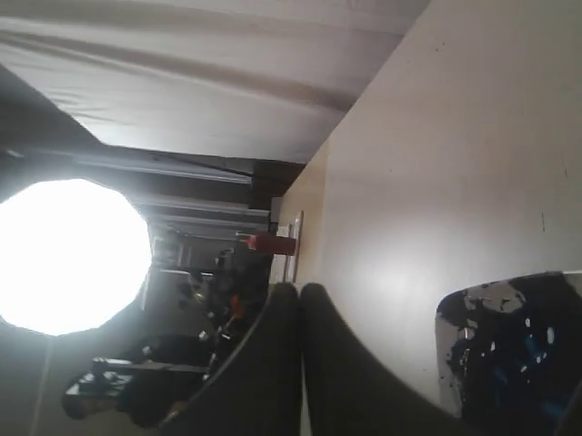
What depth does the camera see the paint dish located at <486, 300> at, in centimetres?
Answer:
35.2
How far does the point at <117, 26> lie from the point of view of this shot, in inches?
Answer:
39.4
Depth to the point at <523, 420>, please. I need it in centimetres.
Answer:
30.5
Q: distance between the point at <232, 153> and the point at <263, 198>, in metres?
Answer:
1.783
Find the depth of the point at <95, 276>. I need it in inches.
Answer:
85.7
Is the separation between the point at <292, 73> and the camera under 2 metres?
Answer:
Yes
